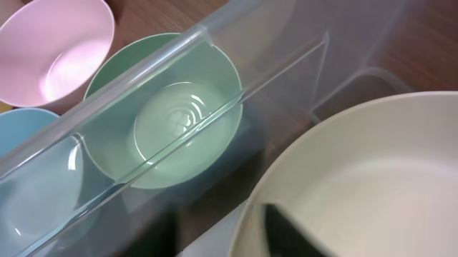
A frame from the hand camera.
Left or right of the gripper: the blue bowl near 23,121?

Left

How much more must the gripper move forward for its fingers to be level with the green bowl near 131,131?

About 11.4 cm

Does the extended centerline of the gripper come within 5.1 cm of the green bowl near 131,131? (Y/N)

N

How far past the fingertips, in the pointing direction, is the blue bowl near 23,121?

About 9.6 cm

